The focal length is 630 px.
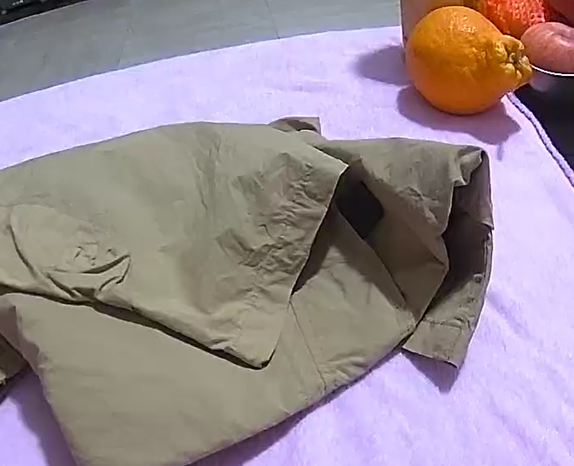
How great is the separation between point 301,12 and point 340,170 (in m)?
1.52

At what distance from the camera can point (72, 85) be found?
0.69 m

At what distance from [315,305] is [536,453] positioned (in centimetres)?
15.6

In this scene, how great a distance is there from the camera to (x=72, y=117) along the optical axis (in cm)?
62.9

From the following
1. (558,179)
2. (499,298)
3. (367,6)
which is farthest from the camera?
(367,6)

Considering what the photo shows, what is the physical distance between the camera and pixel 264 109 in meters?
0.58

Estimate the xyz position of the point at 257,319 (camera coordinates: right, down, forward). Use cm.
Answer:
(-1.7, 5.1, 36.5)

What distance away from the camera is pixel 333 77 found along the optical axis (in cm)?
61.8

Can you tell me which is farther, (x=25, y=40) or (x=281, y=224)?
(x=25, y=40)

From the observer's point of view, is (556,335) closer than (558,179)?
Yes

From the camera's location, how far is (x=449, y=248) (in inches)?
13.87

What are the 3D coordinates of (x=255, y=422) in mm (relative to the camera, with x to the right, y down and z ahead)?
(-15, 94, 302)

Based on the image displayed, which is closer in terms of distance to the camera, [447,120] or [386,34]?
[447,120]

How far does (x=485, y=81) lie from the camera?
1.622 ft

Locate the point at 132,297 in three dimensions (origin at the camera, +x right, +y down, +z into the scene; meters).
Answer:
(-0.085, 0.035, 0.340)

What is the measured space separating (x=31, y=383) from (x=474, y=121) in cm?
41.6

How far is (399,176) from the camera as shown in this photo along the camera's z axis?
34.8cm

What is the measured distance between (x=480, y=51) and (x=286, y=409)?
0.34 metres

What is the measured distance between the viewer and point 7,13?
220.1 centimetres

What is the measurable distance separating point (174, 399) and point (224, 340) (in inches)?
2.05

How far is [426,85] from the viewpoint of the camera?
20.98 inches

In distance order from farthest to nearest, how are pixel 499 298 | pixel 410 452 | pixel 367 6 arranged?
pixel 367 6
pixel 499 298
pixel 410 452

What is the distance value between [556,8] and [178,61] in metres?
0.41
